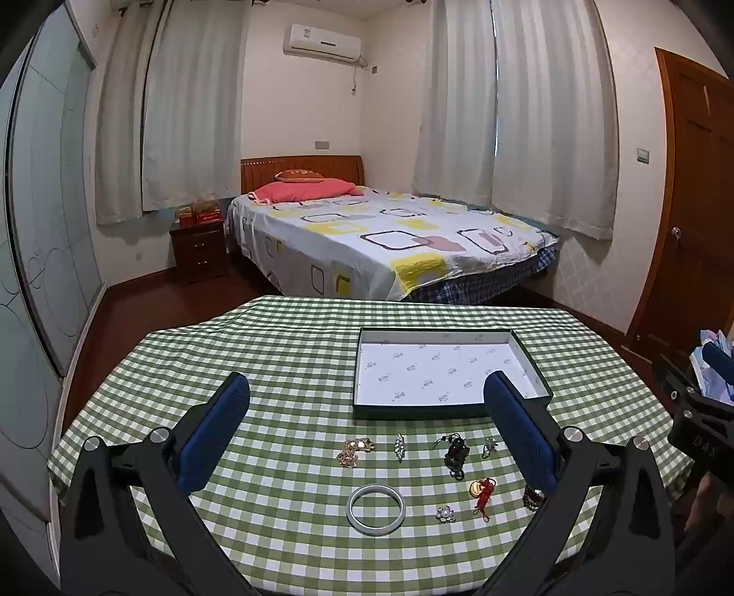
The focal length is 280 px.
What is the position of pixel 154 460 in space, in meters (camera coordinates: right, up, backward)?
(-0.059, -0.046, -0.052)

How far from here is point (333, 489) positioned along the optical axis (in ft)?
0.931

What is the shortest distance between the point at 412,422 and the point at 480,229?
1.224 meters

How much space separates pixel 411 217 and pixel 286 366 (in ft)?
3.950

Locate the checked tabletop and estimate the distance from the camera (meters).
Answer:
(284, 349), 0.542 meters

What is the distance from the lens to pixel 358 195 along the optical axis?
2.411 m

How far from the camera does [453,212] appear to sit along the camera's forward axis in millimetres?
1749

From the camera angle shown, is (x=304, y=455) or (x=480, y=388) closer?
(x=304, y=455)

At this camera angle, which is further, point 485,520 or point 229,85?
point 229,85

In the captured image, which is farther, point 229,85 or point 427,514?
point 229,85

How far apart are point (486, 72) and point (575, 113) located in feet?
2.385

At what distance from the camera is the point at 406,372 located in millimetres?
488

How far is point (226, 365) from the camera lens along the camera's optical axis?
482mm

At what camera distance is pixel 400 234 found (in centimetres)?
112.0

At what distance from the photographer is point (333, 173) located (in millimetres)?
2772

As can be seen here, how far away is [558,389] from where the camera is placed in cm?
42.5

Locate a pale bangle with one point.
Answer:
(375,509)

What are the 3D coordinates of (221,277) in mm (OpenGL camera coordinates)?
(-1204, 150, -2118)

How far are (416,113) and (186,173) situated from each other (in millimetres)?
2102

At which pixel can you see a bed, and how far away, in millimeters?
[389,238], 1045 millimeters

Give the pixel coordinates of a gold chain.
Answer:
[354, 450]
